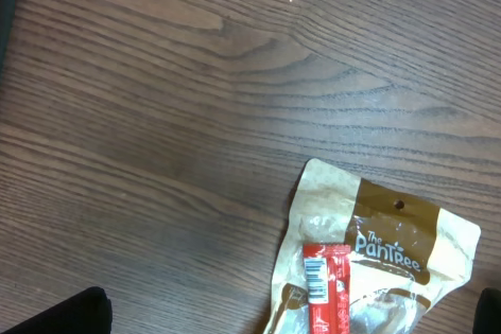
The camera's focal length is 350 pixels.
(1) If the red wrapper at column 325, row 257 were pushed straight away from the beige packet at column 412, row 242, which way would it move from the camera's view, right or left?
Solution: left
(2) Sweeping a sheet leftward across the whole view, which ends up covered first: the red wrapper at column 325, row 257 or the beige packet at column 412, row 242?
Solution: the beige packet
